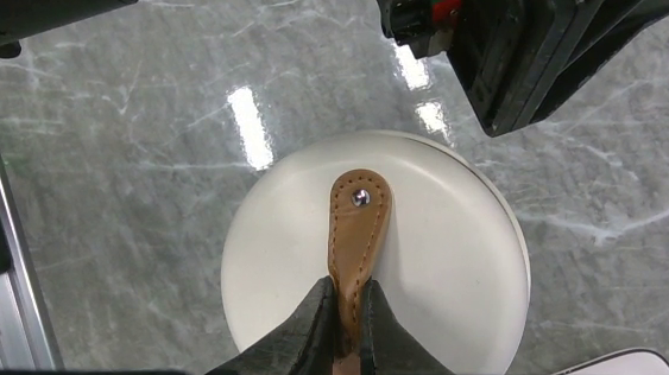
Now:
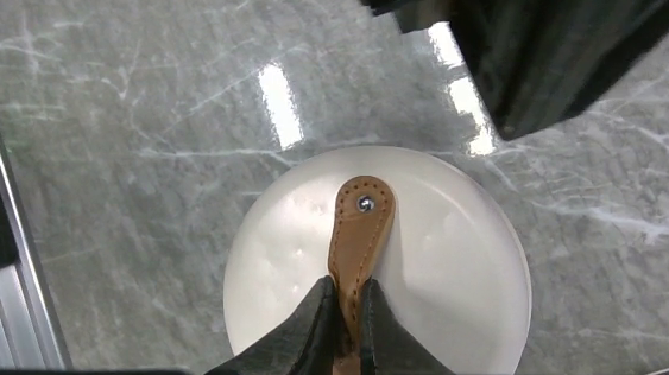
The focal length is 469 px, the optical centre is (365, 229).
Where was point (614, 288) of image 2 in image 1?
[570, 285]
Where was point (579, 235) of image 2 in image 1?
[539, 239]
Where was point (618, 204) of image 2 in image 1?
[571, 212]
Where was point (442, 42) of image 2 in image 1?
[414, 71]
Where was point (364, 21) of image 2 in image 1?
[349, 50]
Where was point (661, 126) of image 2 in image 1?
[605, 145]
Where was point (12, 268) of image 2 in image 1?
[5, 276]
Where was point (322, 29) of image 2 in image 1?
[312, 55]
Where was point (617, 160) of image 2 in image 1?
[569, 174]
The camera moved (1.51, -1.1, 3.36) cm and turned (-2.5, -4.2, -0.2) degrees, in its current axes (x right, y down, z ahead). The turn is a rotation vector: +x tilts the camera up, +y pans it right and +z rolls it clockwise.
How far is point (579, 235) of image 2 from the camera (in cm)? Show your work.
Match in image 1: (539, 239)
Lens distortion: small
With the camera's turn undone = (539, 239) rotated by (2.5, 4.2, 0.2) degrees = (579, 219)
Shift in y = 219 - 235 = -16 px
Pixels from centre = 219 - 229 = -10 px
Depth = (focal length * move down - pixels from centre * move ahead) / shift = (469 * (-1.1) - (-10) * 3.36) / (-16) = (-515.9 - (-33.6)) / (-16) = -482.3 / (-16) = 30.1 cm
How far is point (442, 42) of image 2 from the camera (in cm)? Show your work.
Match in image 1: (414, 71)
Lens distortion: small
With the camera's turn undone = (414, 71) rotated by (2.5, 4.2, 0.2) degrees = (451, 46)
Shift in x = 451 - 442 = 9 px, too small to triangulate
Depth ~ 30.4 cm
